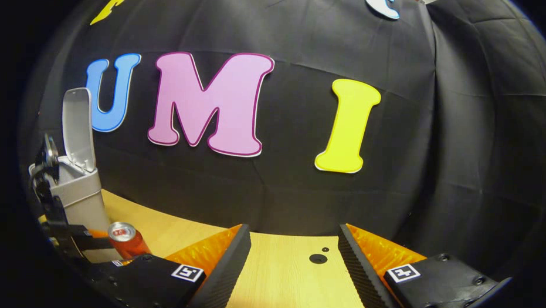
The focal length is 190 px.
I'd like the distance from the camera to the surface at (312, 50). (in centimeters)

Around 43.2 cm.

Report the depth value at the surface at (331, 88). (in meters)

Around 0.458 m.

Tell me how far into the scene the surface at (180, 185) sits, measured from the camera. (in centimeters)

Around 53.5 cm.

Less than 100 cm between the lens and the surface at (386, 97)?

Yes.

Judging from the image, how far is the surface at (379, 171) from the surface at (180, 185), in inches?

Around 25.1 in.

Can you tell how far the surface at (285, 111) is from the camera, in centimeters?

Around 47.2 cm.

